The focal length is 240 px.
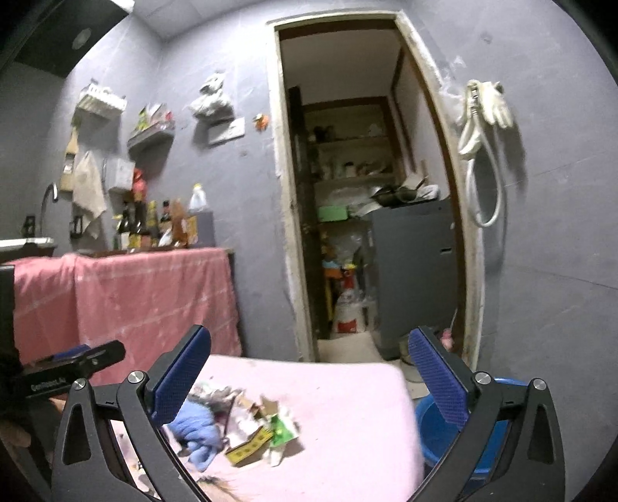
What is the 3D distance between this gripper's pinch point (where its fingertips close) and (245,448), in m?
0.187

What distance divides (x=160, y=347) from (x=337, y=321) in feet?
4.756

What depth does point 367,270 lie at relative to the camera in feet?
4.872

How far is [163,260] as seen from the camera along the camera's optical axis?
48.8cm

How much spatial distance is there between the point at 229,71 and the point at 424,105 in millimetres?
1200

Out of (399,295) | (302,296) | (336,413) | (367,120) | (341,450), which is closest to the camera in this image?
(341,450)

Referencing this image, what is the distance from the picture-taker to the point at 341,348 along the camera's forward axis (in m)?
1.496

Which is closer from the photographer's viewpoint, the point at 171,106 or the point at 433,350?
the point at 433,350

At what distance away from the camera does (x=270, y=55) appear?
0.806m

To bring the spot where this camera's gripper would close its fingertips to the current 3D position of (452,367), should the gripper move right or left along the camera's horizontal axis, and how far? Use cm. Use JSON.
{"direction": "right", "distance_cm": 5.4}

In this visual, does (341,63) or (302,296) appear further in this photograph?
(341,63)

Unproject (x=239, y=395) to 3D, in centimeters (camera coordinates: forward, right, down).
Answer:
(26.0, -8.6, 17.6)

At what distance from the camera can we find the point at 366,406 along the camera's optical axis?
280 mm

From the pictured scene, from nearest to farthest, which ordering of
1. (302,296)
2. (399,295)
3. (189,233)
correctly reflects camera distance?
(189,233) < (302,296) < (399,295)

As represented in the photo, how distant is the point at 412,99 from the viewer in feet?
4.333

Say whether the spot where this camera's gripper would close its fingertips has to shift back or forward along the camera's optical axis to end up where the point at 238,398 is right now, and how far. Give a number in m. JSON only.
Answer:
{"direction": "forward", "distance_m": 0.113}

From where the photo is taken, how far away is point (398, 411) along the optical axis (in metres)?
0.253

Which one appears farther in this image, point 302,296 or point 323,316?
point 323,316

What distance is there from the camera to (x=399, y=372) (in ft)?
1.158

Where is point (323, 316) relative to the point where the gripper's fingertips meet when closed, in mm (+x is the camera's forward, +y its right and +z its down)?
(1539, 122, 382)

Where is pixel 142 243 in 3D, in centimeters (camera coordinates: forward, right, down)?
(71.4, -59.6, -5.0)

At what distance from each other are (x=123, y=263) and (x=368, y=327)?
1595 millimetres

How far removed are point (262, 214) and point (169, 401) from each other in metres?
0.832

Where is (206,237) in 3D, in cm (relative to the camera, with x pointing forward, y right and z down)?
(75.1, -33.5, -6.8)

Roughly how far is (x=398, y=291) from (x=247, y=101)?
1.151 m

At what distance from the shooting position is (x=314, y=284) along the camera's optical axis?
5.414ft

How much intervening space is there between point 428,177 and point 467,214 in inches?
33.86
